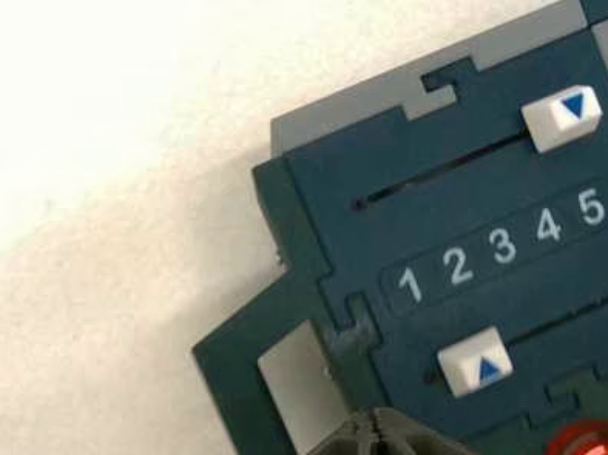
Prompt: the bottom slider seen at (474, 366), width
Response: 19mm

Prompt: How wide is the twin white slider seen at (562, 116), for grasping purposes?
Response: 14mm

